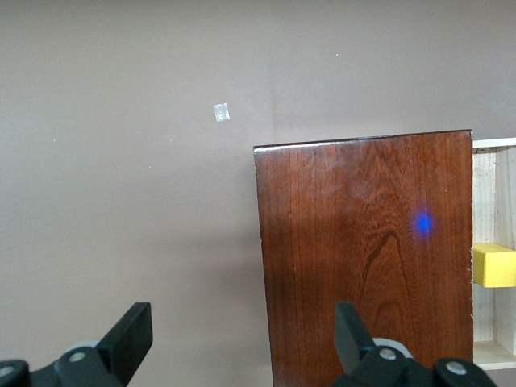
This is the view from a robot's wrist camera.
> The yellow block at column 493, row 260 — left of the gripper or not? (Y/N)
N.
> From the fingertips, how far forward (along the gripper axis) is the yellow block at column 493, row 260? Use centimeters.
25.4
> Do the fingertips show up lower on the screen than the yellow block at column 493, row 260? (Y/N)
Y.
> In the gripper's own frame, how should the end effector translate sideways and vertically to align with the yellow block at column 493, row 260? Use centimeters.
right: 32.7; down: 4.6
